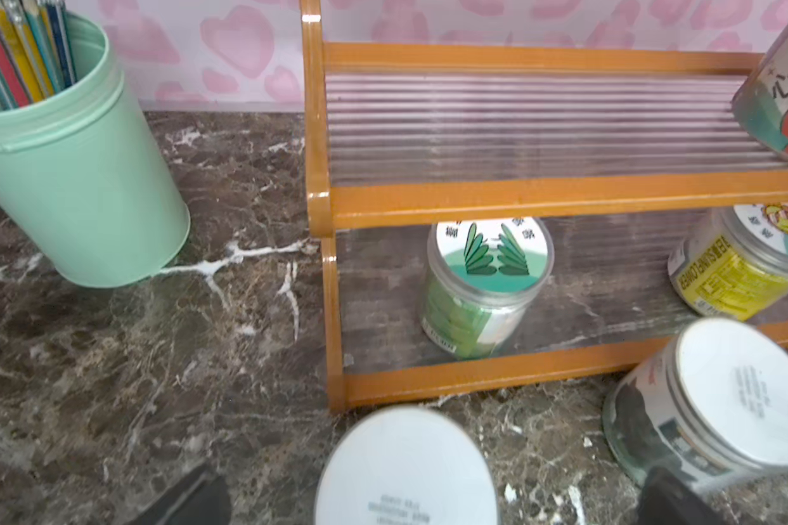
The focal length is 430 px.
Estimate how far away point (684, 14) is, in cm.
49.3
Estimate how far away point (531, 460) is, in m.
0.30
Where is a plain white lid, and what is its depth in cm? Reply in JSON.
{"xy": [406, 455], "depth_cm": 20.5}
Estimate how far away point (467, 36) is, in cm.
47.6
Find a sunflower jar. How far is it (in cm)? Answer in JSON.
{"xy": [753, 249], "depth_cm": 31.3}
